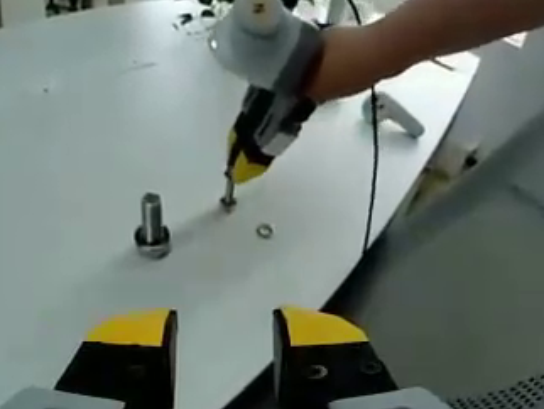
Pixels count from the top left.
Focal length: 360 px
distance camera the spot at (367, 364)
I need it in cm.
approximately 8.2 centimetres
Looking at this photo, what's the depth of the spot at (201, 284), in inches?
approximately 13.2 inches
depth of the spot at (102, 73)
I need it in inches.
approximately 25.0 inches
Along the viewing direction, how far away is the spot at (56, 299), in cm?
approximately 27.9 centimetres
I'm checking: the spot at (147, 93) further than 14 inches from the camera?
yes
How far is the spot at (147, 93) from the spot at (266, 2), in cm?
approximately 43.5 centimetres
